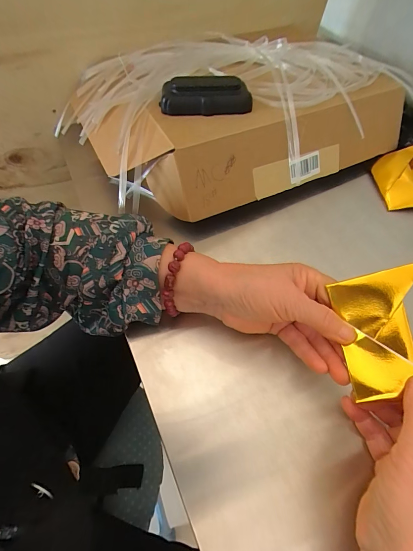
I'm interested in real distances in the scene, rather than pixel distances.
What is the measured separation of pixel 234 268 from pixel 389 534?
0.195 m

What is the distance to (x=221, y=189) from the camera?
0.358 meters

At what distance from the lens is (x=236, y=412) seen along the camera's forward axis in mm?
261

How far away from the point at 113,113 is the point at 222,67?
0.561 feet

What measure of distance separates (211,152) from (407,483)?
0.325m

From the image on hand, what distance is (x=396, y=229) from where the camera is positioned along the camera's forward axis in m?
0.388

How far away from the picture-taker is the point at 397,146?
44.7 centimetres

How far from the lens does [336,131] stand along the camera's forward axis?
1.275 feet

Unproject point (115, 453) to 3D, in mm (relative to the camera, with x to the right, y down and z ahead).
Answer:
(-155, 302, 497)

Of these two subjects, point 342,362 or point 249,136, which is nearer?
point 342,362

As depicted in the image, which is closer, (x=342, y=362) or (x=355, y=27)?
(x=342, y=362)

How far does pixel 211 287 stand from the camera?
0.255 meters

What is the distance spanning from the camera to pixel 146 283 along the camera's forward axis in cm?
27.0

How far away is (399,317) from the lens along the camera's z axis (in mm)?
233

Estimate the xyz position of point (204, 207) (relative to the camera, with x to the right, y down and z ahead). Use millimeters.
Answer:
(-2, -83, 358)

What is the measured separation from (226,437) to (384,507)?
0.118m

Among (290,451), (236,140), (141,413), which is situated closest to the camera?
(290,451)

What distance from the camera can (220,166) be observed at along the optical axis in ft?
1.123

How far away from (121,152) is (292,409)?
0.327m

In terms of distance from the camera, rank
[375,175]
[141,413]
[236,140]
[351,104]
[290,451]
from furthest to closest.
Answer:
1. [141,413]
2. [375,175]
3. [351,104]
4. [236,140]
5. [290,451]

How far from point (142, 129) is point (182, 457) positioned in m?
0.343

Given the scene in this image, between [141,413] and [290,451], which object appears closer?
[290,451]

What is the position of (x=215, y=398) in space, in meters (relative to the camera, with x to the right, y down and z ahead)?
(0.008, 0.112, 0.267)
